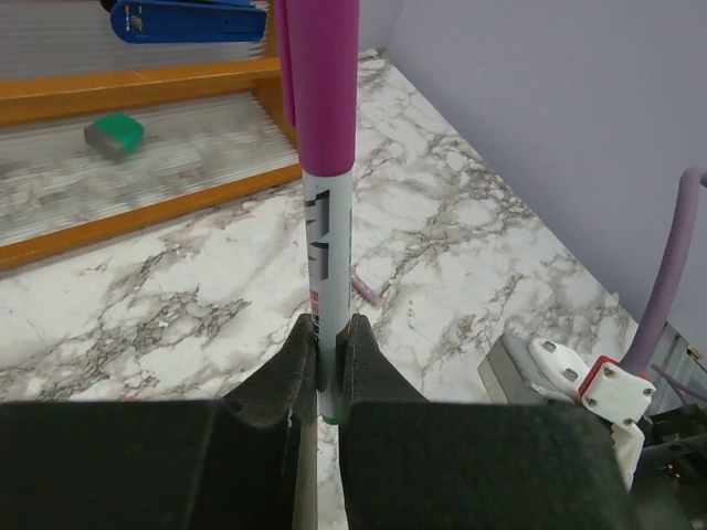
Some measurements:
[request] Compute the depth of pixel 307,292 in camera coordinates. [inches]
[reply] Roughly 20.3 in from the viewpoint.
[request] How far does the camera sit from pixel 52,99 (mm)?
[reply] I'd estimate 333 mm.
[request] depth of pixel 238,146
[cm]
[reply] It's about 59.3 cm away.
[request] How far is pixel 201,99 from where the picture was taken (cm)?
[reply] About 61.0 cm from the camera.
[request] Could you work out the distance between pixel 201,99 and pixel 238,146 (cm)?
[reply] 9.3 cm or so.
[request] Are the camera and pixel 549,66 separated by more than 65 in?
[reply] No
